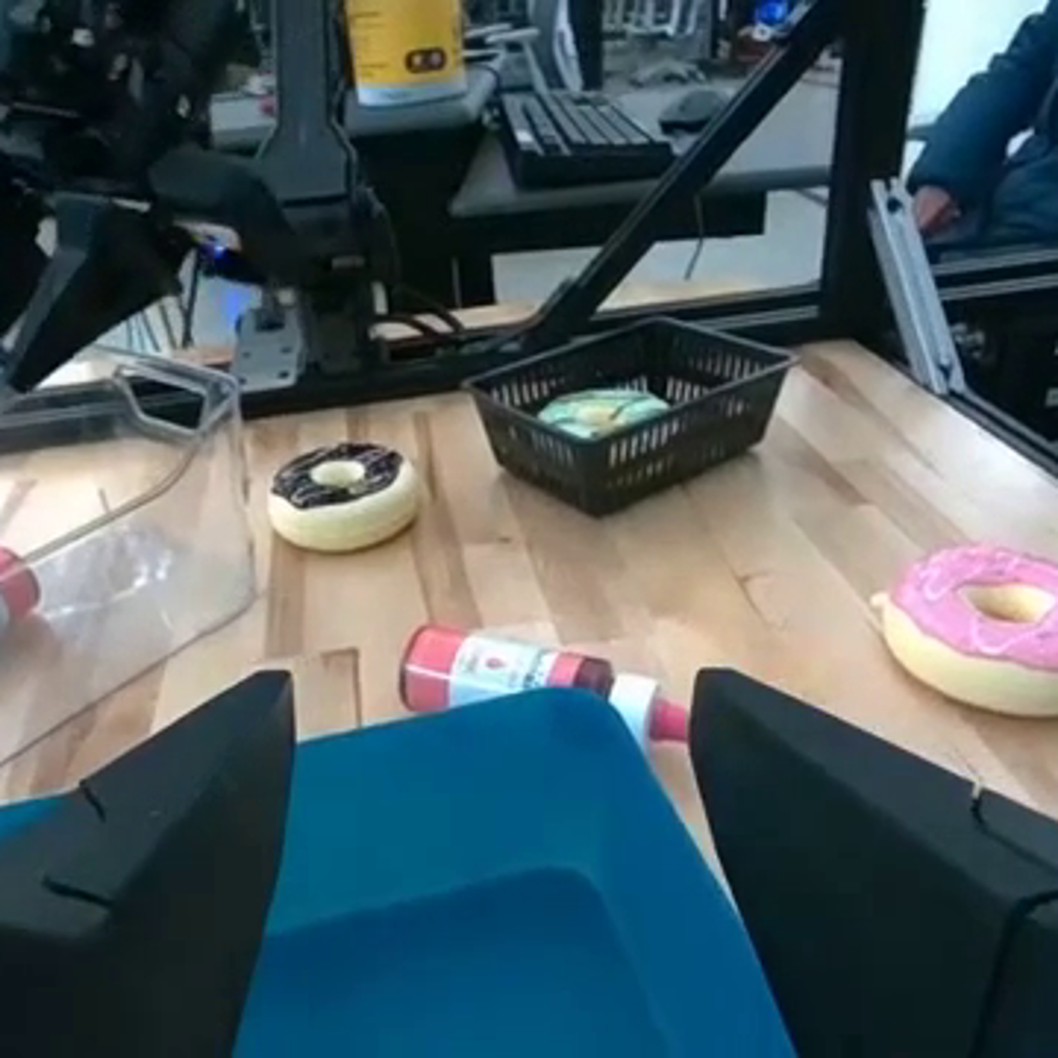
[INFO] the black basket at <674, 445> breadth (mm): 167
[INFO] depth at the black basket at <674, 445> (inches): 19.9
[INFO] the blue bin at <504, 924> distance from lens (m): 0.295
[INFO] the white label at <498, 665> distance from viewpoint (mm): 354
